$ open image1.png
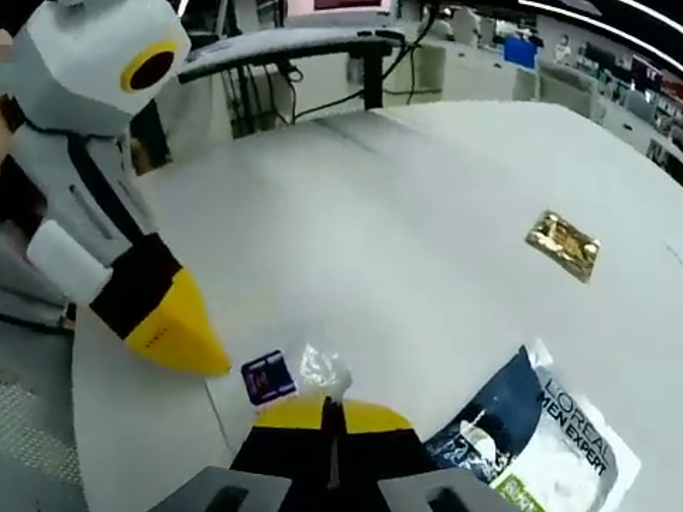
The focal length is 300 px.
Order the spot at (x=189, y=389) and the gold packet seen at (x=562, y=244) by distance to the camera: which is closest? the spot at (x=189, y=389)
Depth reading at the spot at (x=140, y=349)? 89 mm
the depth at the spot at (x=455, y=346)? 144 mm
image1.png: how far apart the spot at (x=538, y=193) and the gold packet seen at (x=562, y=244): 81 mm
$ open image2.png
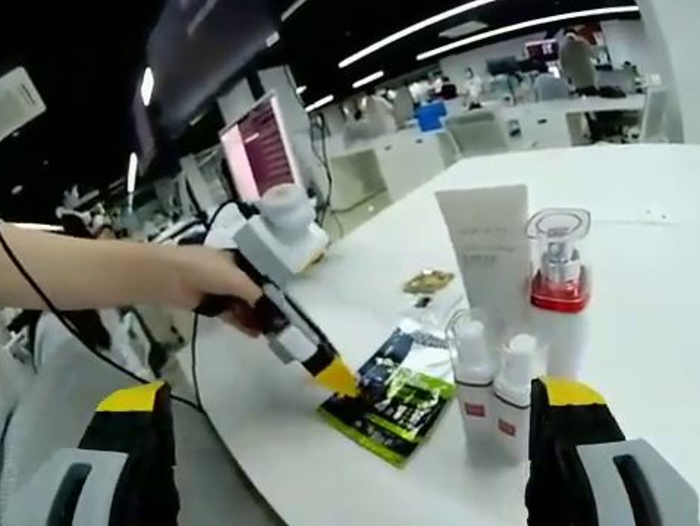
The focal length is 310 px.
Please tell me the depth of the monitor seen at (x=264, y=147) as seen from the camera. 646 mm
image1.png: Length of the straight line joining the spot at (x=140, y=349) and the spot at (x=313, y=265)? 118 mm
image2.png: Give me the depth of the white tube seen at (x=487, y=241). 178 mm
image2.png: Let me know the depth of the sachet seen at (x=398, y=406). 274 mm
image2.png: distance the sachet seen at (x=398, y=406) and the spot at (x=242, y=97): 5092 mm
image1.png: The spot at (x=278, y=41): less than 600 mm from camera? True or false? true
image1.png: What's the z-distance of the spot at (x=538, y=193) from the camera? 257 mm
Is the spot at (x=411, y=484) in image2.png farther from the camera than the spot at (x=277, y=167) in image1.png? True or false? false
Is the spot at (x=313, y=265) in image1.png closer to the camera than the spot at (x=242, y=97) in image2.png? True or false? true
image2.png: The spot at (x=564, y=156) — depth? 759 mm
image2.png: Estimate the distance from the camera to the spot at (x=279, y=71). 4242 mm
